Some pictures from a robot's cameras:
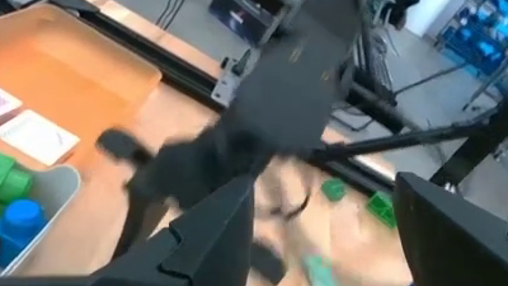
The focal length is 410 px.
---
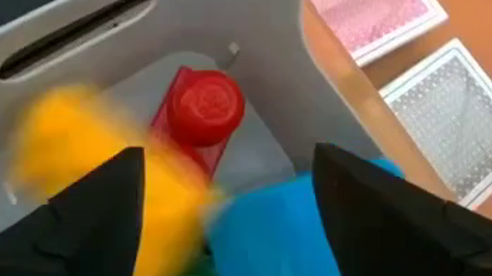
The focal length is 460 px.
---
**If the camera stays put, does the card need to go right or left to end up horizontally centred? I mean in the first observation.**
Right.

